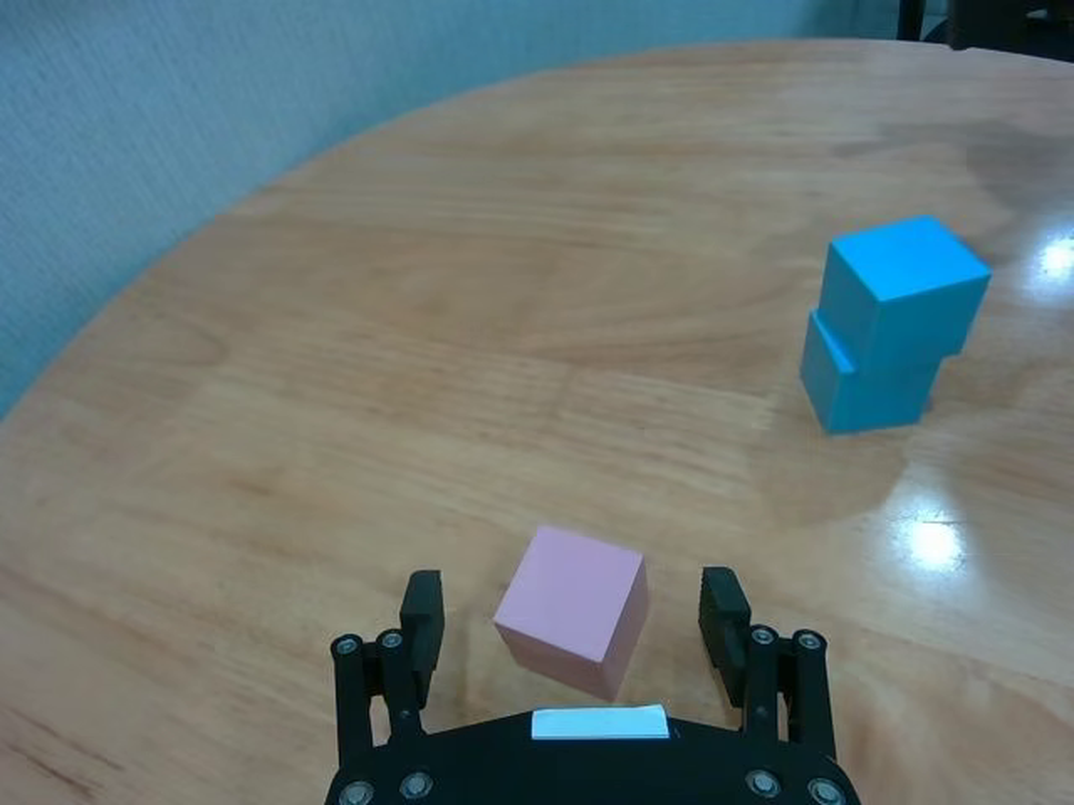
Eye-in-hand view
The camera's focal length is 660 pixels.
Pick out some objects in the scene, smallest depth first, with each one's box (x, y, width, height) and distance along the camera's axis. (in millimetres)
pink cube: [495, 527, 153, 174]; 162 mm
blue cube: [819, 216, 171, 158]; 172 mm
blue cube: [800, 310, 140, 123]; 205 mm

